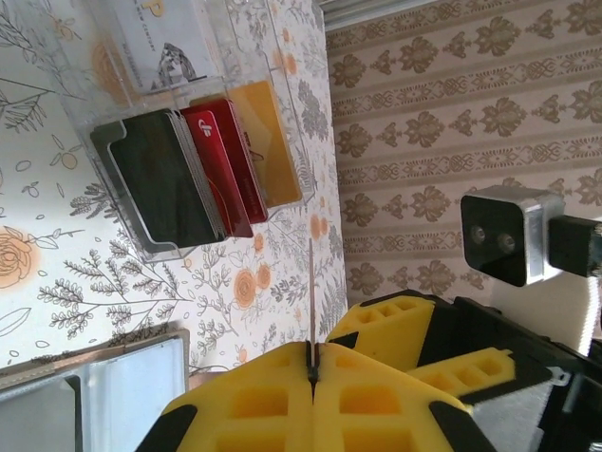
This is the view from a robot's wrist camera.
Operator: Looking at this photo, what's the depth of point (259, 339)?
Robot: 39.6 cm
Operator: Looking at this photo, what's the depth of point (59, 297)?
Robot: 20.3 cm
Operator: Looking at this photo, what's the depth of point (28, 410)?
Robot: 17.9 cm
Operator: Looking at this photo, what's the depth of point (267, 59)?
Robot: 45.5 cm
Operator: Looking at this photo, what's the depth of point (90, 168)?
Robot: 22.7 cm
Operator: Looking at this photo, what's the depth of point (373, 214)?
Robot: 73.9 cm
